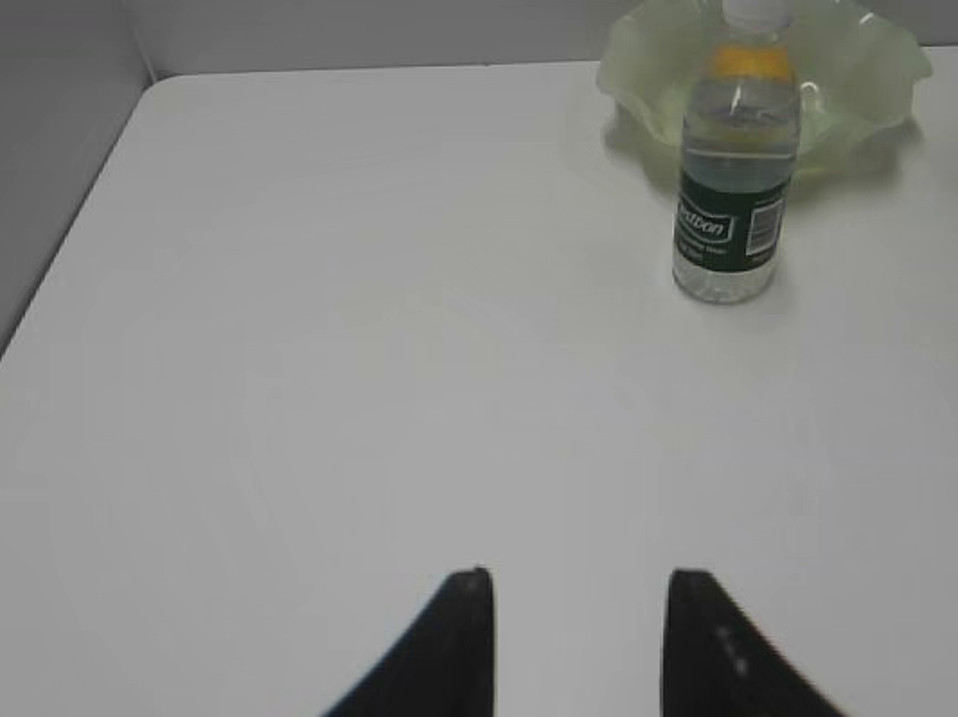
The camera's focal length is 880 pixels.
The depth of the bottle at x=743, y=114 is 42 centimeters.
Pointing the fingers straight at the bottle at x=743, y=114 calls for a shift of 8 centimeters to the right and 5 centimeters up.
